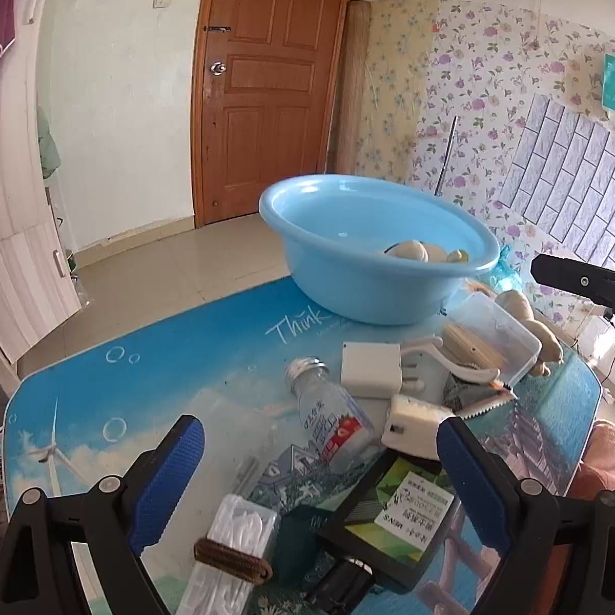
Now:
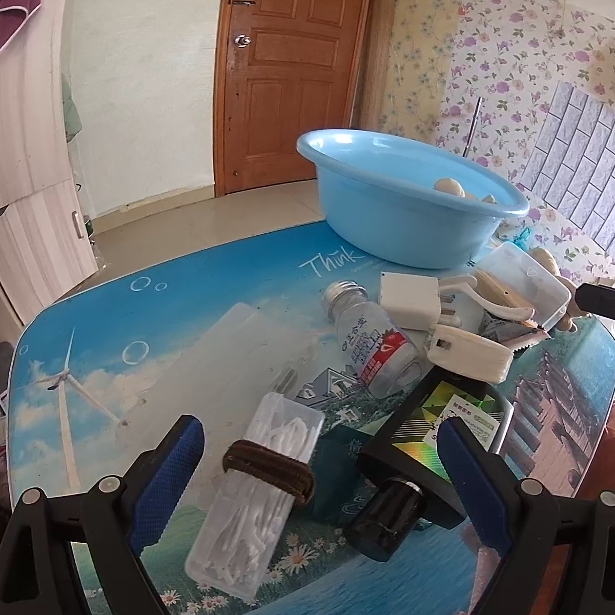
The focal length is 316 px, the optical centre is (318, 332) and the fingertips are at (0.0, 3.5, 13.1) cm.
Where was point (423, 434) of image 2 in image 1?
[375, 515]
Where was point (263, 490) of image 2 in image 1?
[228, 575]
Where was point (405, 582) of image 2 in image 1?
out of view
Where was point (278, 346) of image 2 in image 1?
[241, 434]
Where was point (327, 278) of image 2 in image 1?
[292, 346]
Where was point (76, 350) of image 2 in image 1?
[61, 423]
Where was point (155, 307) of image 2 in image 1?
[130, 380]
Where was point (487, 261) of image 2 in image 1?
[457, 311]
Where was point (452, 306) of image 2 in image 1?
[415, 371]
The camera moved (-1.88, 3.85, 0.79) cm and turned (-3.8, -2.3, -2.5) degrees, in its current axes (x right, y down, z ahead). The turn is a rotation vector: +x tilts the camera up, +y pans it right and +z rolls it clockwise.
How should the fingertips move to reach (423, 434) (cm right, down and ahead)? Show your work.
Same point in image 1: (375, 515)
Lens distortion: too large to triangulate
Depth by eye ≈ 14.1 cm
Right of the camera ≈ 5.1 cm
Down from the camera ≈ 4.9 cm
From the fingertips = (right, down, depth) − fingertips = (5.1, 4.9, 14.1) − (0.0, 3.5, 13.1) = (5.1, 1.4, 1.0) cm
Between the fingers? no
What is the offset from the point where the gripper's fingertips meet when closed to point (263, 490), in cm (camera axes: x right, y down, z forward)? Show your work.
Same point in image 1: (228, 575)
Lens distortion: too large to triangulate
Depth by eye ≈ 9.4 cm
Right of the camera ≈ -1.8 cm
Down from the camera ≈ 5.2 cm
From the fingertips = (right, down, depth) − fingertips = (-1.8, 5.2, 9.4) − (0.0, 3.5, 13.1) = (-1.8, 1.7, -3.7) cm
Between the fingers? maybe
